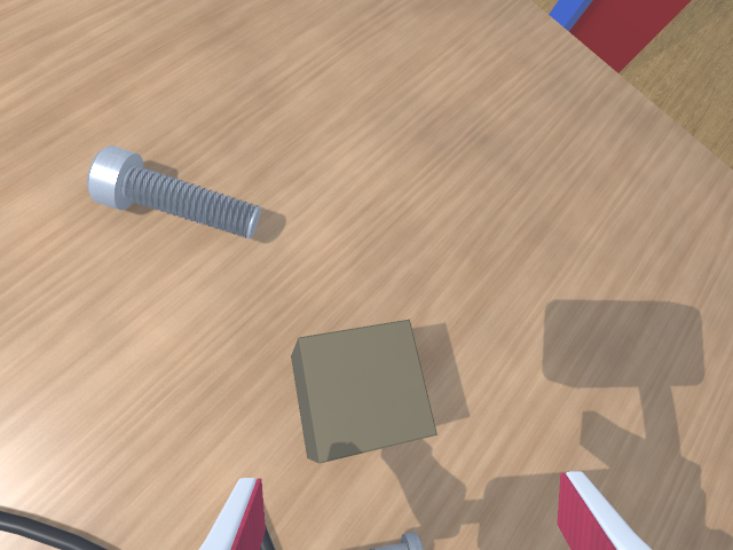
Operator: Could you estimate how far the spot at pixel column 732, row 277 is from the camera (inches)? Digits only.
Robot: 13.1
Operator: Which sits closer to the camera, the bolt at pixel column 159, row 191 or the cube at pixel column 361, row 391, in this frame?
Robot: cube
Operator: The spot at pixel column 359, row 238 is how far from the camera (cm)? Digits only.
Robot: 27.8
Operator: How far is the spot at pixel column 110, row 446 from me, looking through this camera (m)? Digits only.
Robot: 0.215
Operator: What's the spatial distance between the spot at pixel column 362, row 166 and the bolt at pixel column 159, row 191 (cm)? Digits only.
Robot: 12.2
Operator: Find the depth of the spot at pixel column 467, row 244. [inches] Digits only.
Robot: 11.6
